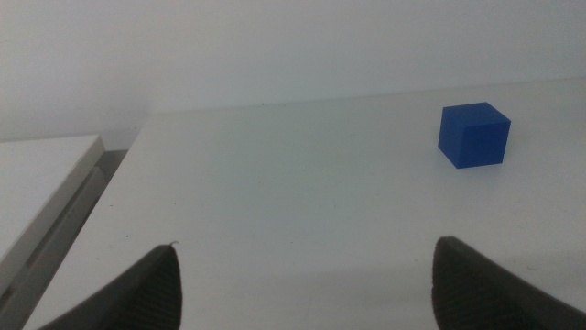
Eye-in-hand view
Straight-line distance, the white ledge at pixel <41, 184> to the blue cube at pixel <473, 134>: 46.7 centimeters.
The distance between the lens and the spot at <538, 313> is 7.6 centimeters.
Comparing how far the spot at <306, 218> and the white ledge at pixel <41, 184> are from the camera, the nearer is the spot at <306, 218>.
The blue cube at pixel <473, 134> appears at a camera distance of 41.3 centimeters.
